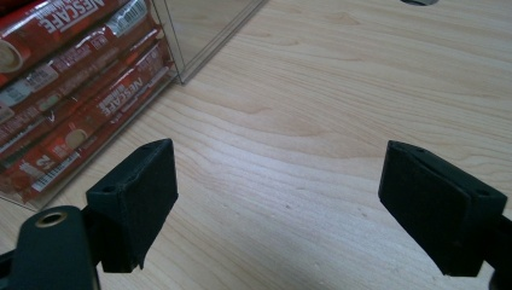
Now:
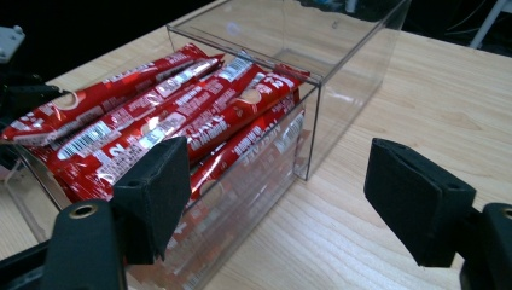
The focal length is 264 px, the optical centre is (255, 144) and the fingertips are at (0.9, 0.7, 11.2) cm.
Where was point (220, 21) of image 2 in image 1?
out of view
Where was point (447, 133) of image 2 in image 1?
[327, 30]
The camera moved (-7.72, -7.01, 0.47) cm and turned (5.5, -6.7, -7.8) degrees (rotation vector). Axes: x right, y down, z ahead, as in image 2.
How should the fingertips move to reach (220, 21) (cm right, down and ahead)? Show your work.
In image 1: out of view, so can't triangulate
Estimated depth ≈ 27.8 cm
Right of the camera = (x − centre x) × depth / focal length = (220 − 255) × 27.8 / 264 = -3.7 cm
Down from the camera = (y − centre y) × depth / focal length = (21 − 144) × 27.8 / 264 = -13.0 cm
From the fingertips = (right, down, depth) − fingertips = (-3.7, -13.0, 27.8) − (0.9, 0.7, 11.2) = (-4.6, -13.7, 16.6) cm
Between the fingers? no
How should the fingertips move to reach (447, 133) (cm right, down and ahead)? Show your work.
In image 1: (327, 30)
Lens distortion: small
With the camera's turn undone = (327, 30) rotated by (-5.5, 6.7, 7.8) degrees = (372, 68)
Shift in x = 372 − 447 = -75 px
Pixels from centre = 372 − 255 = 117 px
Depth = (focal length × move right − pixels from centre × move ahead) / shift = (264 × (-7.72) − 117 × 0.47) / (-75) = (-2038.08 − 54.99) / (-75) = -2093.07 / (-75) = 27.9 cm
Right of the camera ≈ 20.5 cm
Down from the camera ≈ -1.2 cm
From the fingertips = (right, down, depth) − fingertips = (20.5, -1.2, 27.9) − (0.9, 0.7, 11.2) = (19.6, -1.9, 16.7) cm
Between the fingers? no
